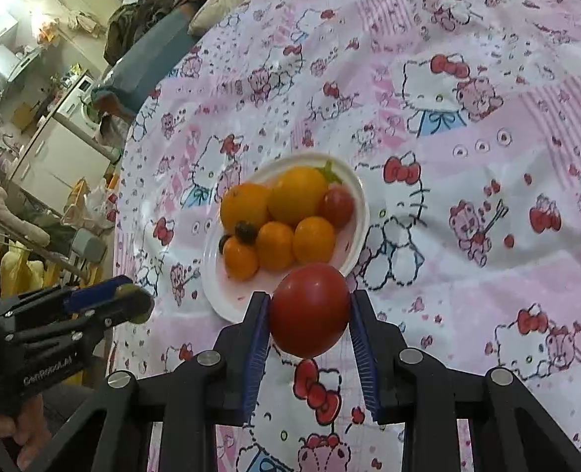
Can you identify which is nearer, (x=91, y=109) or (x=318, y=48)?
(x=318, y=48)

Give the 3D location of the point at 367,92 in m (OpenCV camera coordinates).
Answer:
(0.095, -0.180, 0.346)

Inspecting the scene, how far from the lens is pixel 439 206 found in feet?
0.74

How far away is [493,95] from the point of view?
0.735ft

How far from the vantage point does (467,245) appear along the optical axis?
0.21 m

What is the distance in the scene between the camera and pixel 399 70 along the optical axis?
330 millimetres

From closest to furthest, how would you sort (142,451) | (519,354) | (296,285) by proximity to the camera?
(142,451) → (296,285) → (519,354)

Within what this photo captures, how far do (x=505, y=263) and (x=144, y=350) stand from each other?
392mm

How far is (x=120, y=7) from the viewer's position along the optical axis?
736 mm

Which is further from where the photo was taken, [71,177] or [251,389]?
[71,177]

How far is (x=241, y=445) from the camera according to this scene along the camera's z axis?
0.23 meters

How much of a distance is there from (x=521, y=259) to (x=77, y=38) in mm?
3418

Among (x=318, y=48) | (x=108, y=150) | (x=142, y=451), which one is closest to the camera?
(x=142, y=451)

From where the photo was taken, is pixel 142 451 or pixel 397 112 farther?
pixel 397 112

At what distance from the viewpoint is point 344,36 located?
0.40m

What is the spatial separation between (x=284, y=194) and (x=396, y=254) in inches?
4.67

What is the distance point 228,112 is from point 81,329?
42.6cm

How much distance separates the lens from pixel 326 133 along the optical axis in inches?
13.81

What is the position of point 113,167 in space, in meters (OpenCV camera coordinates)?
(-1.593, -0.593, 2.367)

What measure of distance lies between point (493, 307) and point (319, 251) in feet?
0.49

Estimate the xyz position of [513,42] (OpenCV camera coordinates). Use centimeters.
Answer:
(24.3, -21.2, 21.9)

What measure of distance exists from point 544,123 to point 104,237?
224.0 centimetres

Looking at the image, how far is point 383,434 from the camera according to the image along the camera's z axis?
0.18 m
